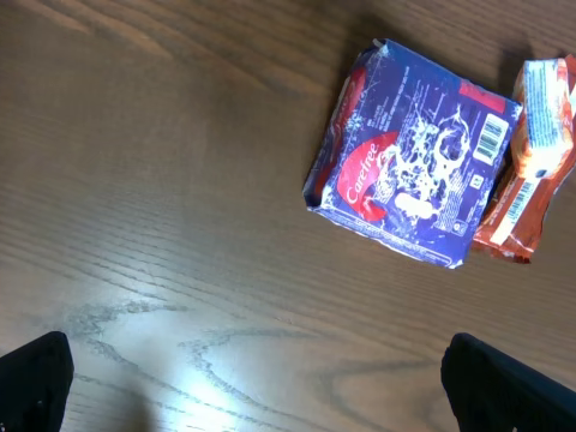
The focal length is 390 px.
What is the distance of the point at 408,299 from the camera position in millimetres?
343

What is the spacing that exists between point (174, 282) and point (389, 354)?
195mm

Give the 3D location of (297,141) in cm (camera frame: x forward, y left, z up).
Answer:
(30.9, -0.6, 5.9)

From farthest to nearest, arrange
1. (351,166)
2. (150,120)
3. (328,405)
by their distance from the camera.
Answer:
1. (328,405)
2. (150,120)
3. (351,166)

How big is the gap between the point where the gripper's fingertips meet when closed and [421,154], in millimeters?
209

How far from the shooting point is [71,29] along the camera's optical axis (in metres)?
0.268

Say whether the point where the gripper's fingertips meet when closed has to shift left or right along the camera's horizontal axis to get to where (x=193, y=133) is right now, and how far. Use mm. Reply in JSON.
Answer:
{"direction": "left", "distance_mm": 63}

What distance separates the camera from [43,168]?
0.898 feet

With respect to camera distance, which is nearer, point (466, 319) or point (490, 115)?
point (490, 115)

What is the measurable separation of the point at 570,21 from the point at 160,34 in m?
0.336

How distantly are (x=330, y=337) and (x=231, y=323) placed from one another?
0.281 feet

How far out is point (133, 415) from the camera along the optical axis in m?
0.308

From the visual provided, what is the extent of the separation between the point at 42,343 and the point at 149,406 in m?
0.268

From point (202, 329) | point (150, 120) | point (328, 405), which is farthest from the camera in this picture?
point (328, 405)

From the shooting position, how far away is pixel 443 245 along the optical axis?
0.933ft

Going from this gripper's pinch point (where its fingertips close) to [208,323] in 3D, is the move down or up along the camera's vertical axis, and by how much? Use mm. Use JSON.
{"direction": "down", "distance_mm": 53}

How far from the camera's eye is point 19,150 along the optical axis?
269 mm

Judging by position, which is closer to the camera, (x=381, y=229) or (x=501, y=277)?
(x=381, y=229)

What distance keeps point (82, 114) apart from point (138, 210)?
81 mm

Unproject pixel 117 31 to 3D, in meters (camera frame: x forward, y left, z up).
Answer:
(0.274, 0.125, 0.135)

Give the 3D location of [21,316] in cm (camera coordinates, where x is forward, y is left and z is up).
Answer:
(28.2, 20.5, -7.7)

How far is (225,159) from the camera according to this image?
0.982ft

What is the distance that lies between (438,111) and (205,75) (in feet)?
0.549

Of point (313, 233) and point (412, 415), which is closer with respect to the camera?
point (313, 233)

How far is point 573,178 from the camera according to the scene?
36.0 cm

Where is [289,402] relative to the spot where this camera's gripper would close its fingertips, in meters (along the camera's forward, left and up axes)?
(0.238, -0.010, -0.126)

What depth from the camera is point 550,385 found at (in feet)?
0.226
